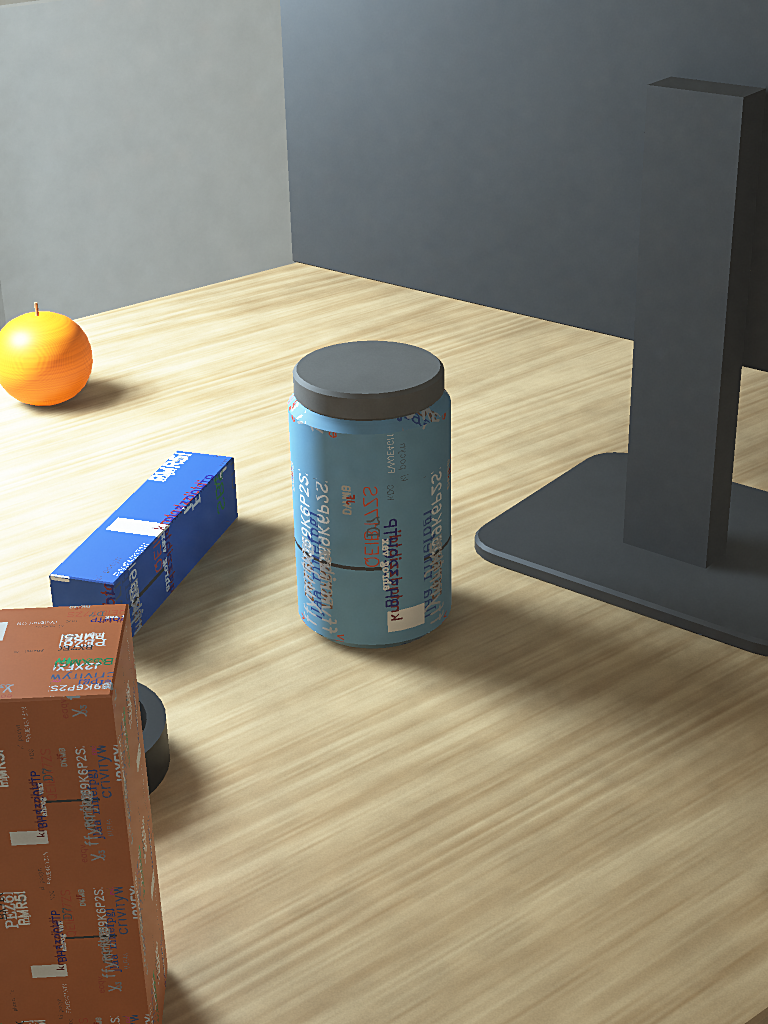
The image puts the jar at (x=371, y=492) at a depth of 818 millimeters.
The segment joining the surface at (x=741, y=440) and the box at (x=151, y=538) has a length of 436 millimeters.
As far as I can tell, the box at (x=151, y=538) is 896 millimeters from the camera.
